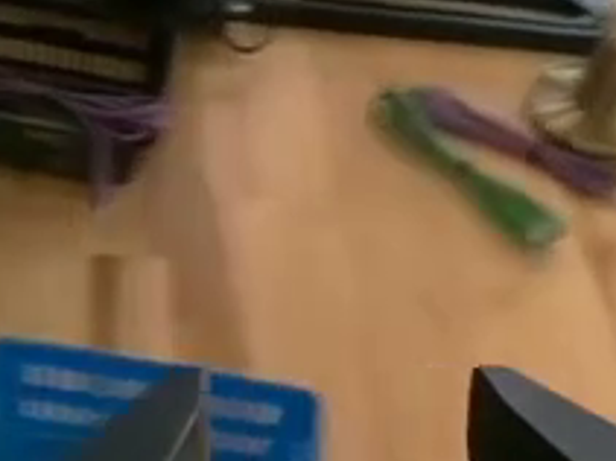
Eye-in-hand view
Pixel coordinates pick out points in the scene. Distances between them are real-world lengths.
Calculate the distance from point [275, 124] to point [4, 348]. Reply in plain English.
The segment joining point [275, 124] and point [4, 348] has a length of 278 millimeters.
So how far away from us is point [4, 348] in this picture? Reply in plain English.
Point [4, 348] has a depth from the camera of 416 millimeters.
What's the depth of point [576, 86] in this frame? Reply in plain English.
The image puts point [576, 86] at a depth of 688 millimeters.
Please give distance of point [281, 439] from point [372, 21]. Reply in plain English.
A string stretched from point [281, 439] to point [372, 21] would measure 385 millimeters.
